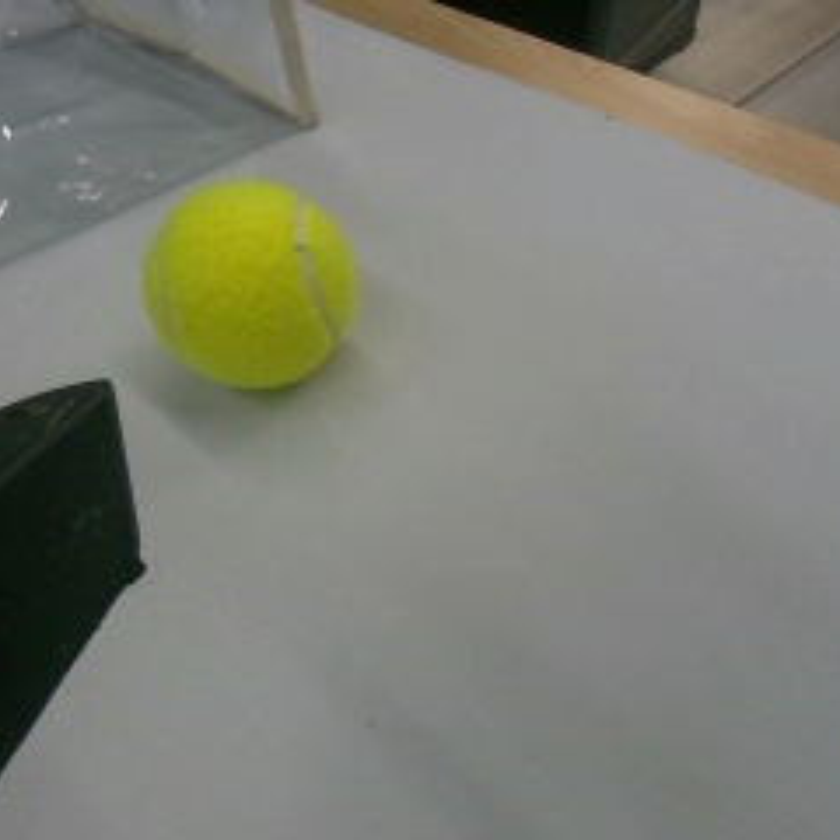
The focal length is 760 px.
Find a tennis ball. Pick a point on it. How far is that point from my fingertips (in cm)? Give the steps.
Where the fingertips would meet: pixel (510, 464), depth ≈ 11.2 cm
Tennis ball: pixel (246, 271), depth ≈ 22.0 cm
Ahead = object depth - fingertip depth = 22.0 - 11.2 = 10.8 cm
Right of the fingertips ≈ -6.8 cm
Down from the fingertips ≈ -4.9 cm
Total distance = √(ahead² + right² + down²) = √(10.8² + (-6.8)² + (-4.9)²) = 13.7 cm
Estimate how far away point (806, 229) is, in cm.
33.4
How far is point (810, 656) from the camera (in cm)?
20.4
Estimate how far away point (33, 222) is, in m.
0.328
